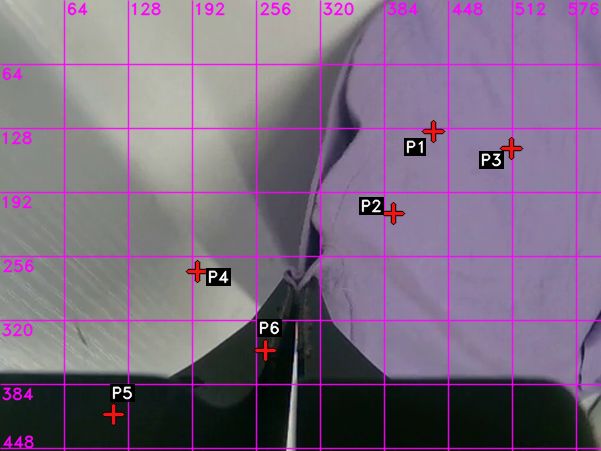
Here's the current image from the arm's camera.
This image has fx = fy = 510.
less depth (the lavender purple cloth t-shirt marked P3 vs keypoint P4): Keypoint P4
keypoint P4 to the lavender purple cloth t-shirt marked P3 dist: 196 millimetres
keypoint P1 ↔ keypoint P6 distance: 183 millimetres
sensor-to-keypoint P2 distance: 244 millimetres
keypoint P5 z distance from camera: 33 millimetres
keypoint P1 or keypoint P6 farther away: Keypoint P1
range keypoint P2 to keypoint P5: 220 millimetres
